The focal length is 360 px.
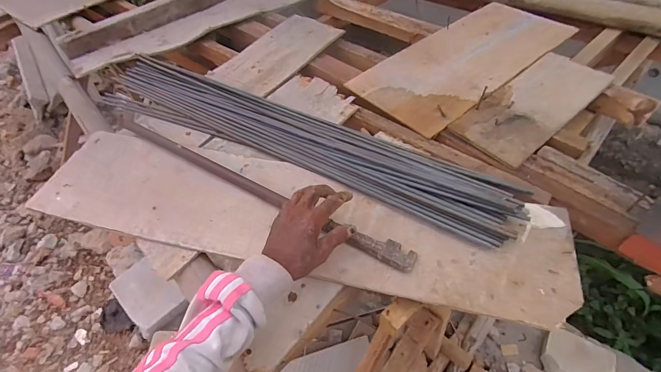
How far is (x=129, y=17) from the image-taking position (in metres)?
1.085

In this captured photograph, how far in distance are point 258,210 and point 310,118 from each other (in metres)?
0.253

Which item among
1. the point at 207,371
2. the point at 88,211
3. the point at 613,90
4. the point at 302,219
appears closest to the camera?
the point at 207,371

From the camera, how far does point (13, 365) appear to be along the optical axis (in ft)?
4.672

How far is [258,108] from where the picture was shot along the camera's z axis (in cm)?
79.2

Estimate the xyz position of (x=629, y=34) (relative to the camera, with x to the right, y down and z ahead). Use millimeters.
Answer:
(857, -435, 1018)

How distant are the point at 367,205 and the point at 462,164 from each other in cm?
19.7

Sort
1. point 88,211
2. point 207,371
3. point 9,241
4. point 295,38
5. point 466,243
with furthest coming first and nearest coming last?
point 9,241, point 295,38, point 88,211, point 466,243, point 207,371

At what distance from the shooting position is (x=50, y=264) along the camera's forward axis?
5.573 ft

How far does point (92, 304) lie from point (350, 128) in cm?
151.0

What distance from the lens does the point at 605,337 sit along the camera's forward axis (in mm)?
1633

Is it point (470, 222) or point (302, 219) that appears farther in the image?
point (470, 222)

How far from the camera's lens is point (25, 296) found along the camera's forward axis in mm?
1631

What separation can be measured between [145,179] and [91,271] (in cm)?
130.2

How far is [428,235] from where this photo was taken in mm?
548

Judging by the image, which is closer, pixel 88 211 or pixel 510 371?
pixel 88 211

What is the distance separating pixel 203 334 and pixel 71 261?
1.739 m

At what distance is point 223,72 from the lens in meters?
0.908

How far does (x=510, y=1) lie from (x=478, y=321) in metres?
1.122

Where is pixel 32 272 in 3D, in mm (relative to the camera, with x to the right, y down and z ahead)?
(-1422, 412, 1694)

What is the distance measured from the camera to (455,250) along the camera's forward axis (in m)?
0.528

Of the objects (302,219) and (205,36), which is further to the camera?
(205,36)

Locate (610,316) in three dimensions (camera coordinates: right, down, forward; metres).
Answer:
(1.297, 0.606, 1.645)
